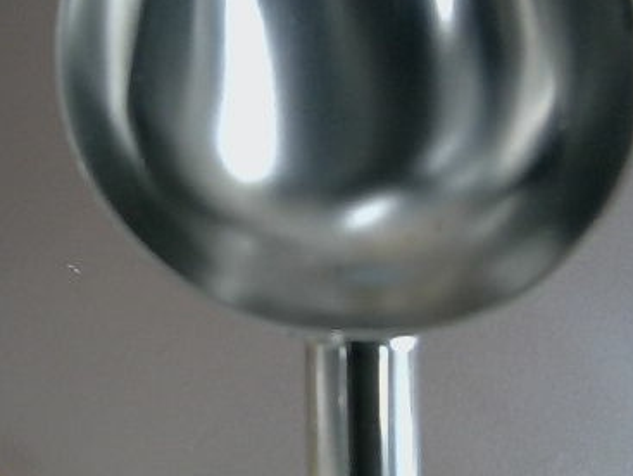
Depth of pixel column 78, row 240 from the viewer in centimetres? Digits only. 33.0
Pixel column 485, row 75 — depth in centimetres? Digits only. 13.4
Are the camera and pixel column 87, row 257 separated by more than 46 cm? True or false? false
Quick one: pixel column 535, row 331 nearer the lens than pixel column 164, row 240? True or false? false
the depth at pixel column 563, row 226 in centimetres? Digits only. 15.6
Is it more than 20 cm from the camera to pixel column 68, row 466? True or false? true
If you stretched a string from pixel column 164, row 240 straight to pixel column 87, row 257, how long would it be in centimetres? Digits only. 20.8
